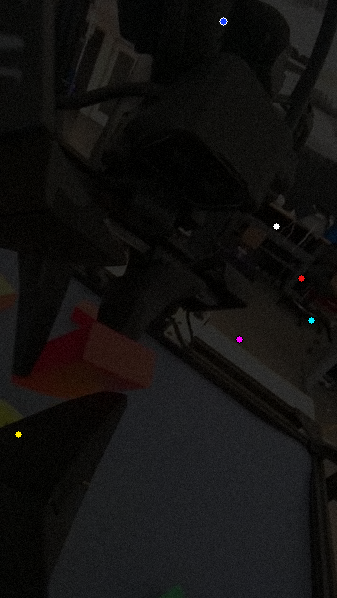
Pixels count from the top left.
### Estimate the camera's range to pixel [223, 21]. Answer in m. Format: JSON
{"result_m": 0.14}

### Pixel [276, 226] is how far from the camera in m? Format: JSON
{"result_m": 3.71}

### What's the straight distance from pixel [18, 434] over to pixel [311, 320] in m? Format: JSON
{"result_m": 4.11}

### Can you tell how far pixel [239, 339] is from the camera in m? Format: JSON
{"result_m": 2.55}

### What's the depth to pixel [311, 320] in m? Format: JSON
{"result_m": 3.75}

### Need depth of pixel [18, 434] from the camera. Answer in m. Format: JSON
{"result_m": 0.08}

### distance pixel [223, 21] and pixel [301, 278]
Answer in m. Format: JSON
{"result_m": 4.03}

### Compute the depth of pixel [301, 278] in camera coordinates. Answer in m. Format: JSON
{"result_m": 3.81}

